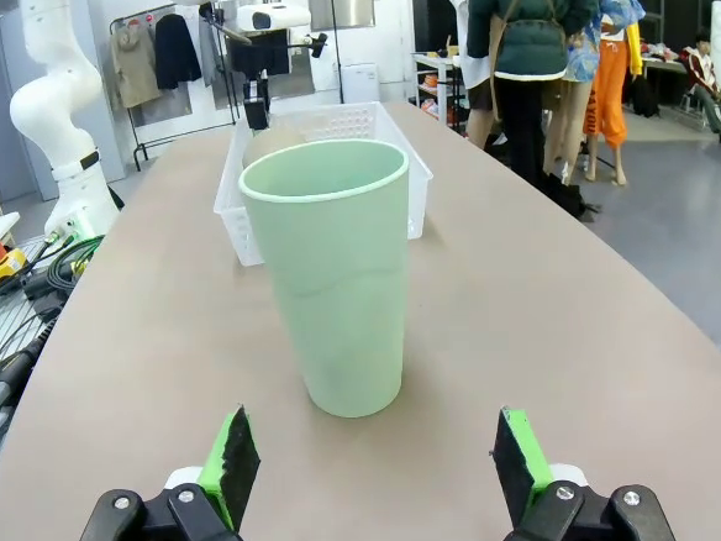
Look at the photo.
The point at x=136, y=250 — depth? about 516 mm
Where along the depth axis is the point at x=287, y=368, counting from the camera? about 326 mm
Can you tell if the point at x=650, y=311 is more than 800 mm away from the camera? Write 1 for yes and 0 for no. 0
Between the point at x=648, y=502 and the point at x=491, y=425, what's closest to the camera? the point at x=648, y=502
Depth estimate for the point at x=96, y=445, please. about 272 mm
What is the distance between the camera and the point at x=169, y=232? about 546 mm
